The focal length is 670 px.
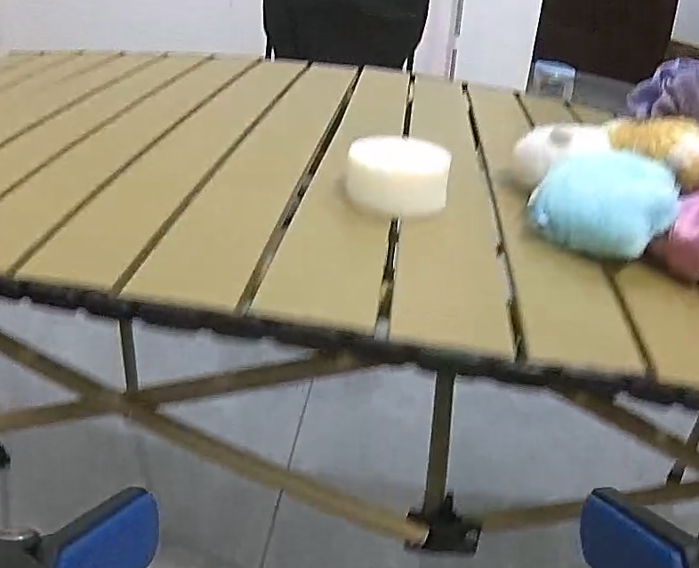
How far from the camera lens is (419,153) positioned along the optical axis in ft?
1.268

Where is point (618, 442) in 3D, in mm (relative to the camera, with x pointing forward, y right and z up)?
(953, 419, -243)

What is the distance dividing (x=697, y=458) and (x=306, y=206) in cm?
27.2

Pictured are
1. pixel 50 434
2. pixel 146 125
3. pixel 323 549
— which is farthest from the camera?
pixel 50 434

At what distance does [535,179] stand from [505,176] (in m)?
0.050

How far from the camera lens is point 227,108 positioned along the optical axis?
0.552 meters

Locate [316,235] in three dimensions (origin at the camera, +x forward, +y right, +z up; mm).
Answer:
(344, -17, 25)

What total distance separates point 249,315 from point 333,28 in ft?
4.042

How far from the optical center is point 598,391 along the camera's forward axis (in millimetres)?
262

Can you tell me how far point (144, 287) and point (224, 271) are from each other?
3.8cm

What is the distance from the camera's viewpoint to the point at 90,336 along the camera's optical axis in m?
1.062

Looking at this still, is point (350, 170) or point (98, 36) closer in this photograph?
point (350, 170)

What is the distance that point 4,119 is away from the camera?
49.9cm

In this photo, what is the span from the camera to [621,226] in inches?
12.95

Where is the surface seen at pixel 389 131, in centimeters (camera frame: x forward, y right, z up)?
(53.1, 3.2, 12.4)

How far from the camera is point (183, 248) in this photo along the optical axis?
31.8cm

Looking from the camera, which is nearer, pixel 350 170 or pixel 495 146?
pixel 350 170

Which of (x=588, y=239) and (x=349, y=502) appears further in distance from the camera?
(x=349, y=502)

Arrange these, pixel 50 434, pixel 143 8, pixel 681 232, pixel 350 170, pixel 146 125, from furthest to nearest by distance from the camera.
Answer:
pixel 143 8 → pixel 50 434 → pixel 146 125 → pixel 350 170 → pixel 681 232

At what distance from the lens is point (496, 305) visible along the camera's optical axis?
0.299 m

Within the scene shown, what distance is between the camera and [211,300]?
0.279 meters

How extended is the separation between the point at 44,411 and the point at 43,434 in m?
0.518

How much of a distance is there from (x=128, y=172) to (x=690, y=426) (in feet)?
3.198
